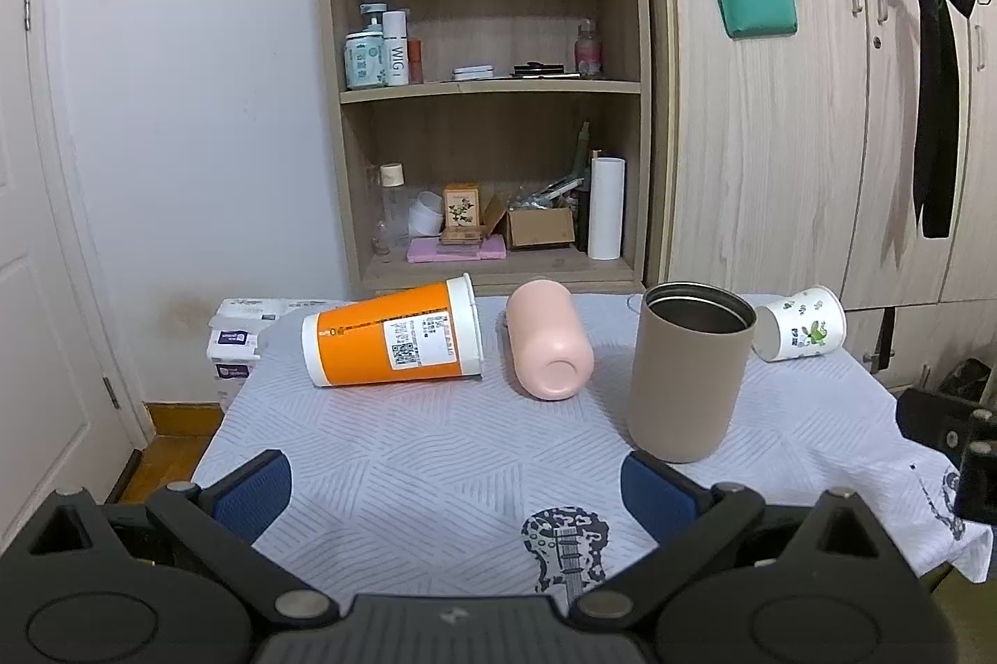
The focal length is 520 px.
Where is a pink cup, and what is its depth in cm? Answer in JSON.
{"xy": [553, 355], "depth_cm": 37.0}
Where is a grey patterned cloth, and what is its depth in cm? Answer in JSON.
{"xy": [457, 486], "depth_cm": 31.8}
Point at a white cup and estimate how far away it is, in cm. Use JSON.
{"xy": [807, 324], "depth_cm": 39.1}
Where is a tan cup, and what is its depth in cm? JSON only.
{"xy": [695, 334], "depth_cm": 27.0}
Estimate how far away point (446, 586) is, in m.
0.25
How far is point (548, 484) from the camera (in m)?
0.32
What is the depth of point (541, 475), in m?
0.32
